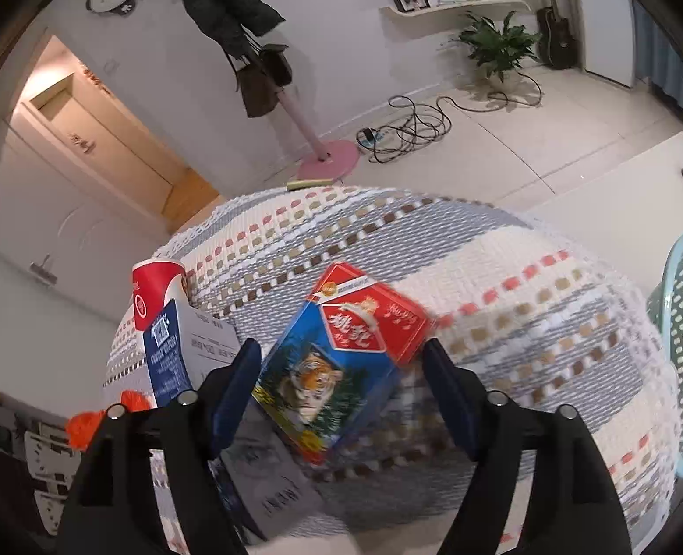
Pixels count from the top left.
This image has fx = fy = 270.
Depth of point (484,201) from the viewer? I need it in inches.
36.0 inches.
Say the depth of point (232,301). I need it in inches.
7.2 inches.
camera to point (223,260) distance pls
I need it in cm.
20.2 centimeters.
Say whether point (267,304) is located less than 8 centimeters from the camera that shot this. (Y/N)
N.
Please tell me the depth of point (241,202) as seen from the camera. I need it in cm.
23.2 centimeters.
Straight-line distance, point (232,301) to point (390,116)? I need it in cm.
153.2 centimeters.
